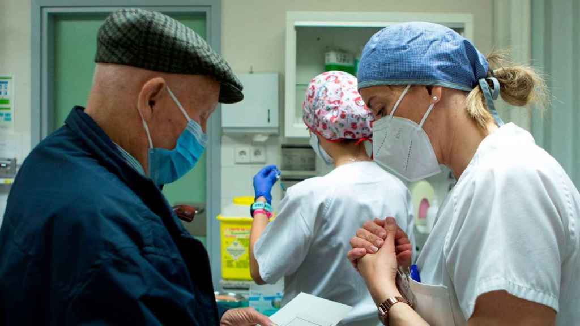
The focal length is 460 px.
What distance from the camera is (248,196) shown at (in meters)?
2.62

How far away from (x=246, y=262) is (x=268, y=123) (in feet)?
2.42

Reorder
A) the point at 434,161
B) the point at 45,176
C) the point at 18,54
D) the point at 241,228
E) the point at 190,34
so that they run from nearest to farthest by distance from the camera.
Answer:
the point at 45,176
the point at 190,34
the point at 434,161
the point at 241,228
the point at 18,54

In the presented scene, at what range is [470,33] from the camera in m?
2.23

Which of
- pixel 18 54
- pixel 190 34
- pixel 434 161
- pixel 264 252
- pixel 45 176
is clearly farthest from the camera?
pixel 18 54

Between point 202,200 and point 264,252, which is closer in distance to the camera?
point 264,252

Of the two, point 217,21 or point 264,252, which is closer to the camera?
point 264,252

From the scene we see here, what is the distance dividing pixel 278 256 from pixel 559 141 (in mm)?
1289

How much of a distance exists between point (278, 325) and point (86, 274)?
0.66m

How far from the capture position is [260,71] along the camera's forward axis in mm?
2578

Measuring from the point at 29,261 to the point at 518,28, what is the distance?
2273mm

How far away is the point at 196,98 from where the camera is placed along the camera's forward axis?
861 millimetres

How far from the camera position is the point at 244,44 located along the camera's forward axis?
2580mm

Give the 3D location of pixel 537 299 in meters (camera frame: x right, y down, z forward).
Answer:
(0.37, 0.21, 0.70)

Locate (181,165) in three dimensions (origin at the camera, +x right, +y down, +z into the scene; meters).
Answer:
(-0.23, 0.01, 0.95)

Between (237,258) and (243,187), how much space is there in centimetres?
47

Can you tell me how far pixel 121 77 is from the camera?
2.51 ft

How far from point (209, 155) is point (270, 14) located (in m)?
0.86

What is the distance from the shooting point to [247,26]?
258 cm

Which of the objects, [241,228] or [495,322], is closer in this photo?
[495,322]

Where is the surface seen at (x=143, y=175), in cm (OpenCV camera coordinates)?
(-24, 2, 75)

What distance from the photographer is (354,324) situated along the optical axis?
4.40 ft

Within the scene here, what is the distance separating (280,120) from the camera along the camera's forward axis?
2.58m
